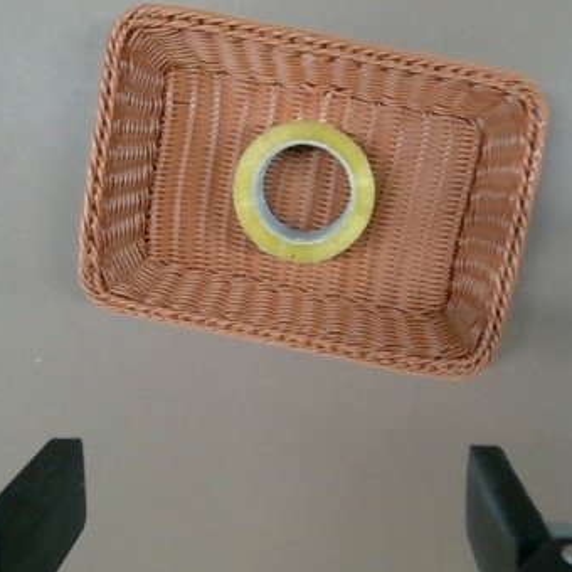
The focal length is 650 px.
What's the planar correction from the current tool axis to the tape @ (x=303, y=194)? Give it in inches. Move 0.1in to the left and 2.4in up.
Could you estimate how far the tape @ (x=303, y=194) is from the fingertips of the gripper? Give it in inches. The fingertips are 16.4in from the tape @ (x=303, y=194).
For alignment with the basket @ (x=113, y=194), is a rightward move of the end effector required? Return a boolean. false
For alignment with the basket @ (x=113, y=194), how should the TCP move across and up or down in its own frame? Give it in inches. It's 6.2in to the left and 2.5in up.
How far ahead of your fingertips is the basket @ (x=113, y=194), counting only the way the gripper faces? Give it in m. 0.377m.
